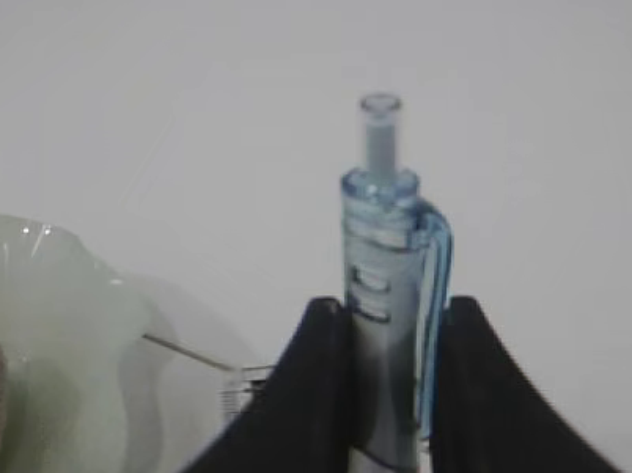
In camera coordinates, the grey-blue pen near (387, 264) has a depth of 0.105 metres.
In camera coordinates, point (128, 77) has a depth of 0.611 metres.
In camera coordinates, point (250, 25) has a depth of 0.680 metres.
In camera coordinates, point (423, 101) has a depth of 0.563 metres.
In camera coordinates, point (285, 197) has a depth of 0.479 metres.
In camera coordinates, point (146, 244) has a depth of 0.450 metres.
